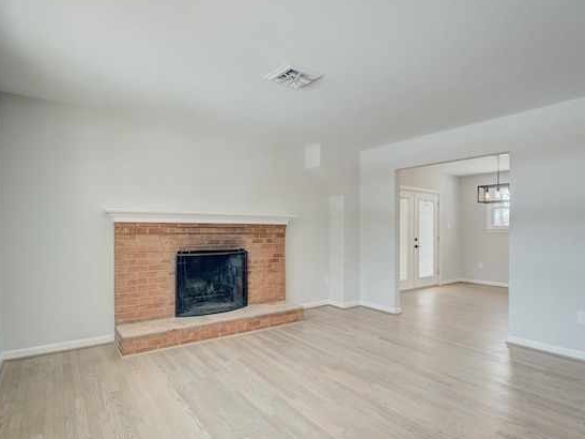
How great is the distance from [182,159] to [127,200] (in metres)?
0.80

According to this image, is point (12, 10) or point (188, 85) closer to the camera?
point (12, 10)

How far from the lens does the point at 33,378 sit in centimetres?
289

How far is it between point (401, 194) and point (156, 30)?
5.66 meters

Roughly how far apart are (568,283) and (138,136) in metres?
4.72

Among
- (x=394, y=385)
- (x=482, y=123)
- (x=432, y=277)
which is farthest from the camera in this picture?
(x=432, y=277)

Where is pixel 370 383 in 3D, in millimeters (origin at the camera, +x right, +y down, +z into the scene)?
(633, 1329, 2754)

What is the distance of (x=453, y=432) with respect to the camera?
6.82ft

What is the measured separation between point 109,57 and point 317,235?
3.60 m

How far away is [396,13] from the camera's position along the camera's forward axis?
1976 millimetres

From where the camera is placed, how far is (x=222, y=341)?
3.83 metres

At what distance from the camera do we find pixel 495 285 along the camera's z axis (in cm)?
740

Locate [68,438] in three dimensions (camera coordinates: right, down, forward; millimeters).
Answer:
(-1321, 1297, 2063)

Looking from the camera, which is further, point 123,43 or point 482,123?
point 482,123

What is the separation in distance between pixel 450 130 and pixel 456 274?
487 centimetres

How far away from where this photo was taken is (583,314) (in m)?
3.19

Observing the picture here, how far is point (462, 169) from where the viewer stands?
23.7 ft

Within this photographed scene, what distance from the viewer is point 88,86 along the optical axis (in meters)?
3.09

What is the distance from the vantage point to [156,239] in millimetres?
3993

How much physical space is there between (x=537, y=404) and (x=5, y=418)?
3619 millimetres

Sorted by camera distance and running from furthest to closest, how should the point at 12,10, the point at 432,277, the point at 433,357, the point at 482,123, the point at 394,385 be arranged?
the point at 432,277, the point at 482,123, the point at 433,357, the point at 394,385, the point at 12,10

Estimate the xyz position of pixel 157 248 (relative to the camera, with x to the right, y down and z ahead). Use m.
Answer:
(-1.53, 0.34, 4.00)

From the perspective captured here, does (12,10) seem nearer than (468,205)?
Yes
